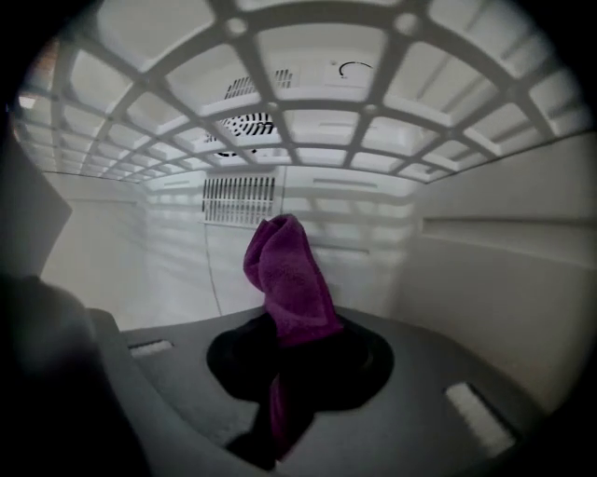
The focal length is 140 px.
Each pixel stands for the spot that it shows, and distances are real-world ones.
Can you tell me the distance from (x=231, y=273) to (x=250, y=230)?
0.053m

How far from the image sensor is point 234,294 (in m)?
0.142

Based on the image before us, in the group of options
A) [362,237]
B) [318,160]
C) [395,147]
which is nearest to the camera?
[395,147]

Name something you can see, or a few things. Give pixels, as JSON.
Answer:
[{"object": "back wall", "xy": [150, 243]}, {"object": "white wire shelf", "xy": [308, 94]}, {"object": "purple cloth", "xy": [284, 275]}]

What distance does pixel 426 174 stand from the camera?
0.262ft

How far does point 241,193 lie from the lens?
0.435 feet

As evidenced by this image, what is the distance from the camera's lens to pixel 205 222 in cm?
14.1

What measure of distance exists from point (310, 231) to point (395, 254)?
0.082 meters

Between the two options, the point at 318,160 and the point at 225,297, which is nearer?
the point at 318,160

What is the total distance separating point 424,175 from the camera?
8.0cm

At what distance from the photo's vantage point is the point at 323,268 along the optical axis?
4.96 inches

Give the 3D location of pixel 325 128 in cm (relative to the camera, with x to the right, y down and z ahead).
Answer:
(2.2, -10.5, 11.6)

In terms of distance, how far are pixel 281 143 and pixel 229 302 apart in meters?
0.164

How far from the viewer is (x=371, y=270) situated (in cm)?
11.9

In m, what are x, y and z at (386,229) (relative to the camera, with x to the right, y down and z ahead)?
(0.075, -0.006, 0.114)

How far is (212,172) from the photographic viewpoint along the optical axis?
0.135 metres

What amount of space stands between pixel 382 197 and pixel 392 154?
0.056 meters

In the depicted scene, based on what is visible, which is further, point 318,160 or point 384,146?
point 318,160
